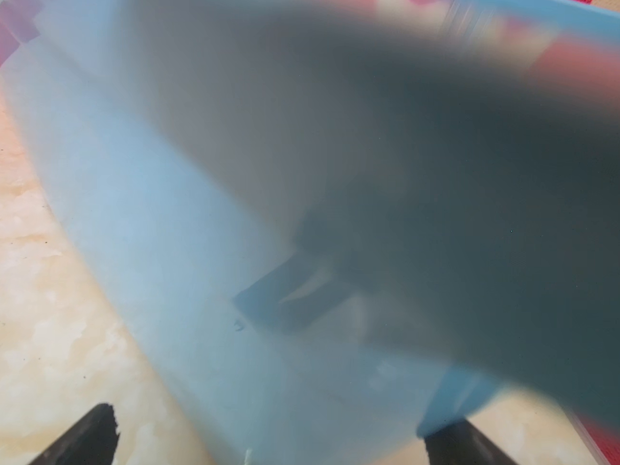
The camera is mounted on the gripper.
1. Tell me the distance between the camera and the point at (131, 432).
~5.7 inches
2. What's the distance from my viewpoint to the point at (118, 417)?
~5.8 inches
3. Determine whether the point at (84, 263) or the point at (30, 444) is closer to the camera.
the point at (30, 444)
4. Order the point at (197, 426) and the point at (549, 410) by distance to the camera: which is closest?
the point at (197, 426)
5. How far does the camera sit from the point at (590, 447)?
~8.6 inches
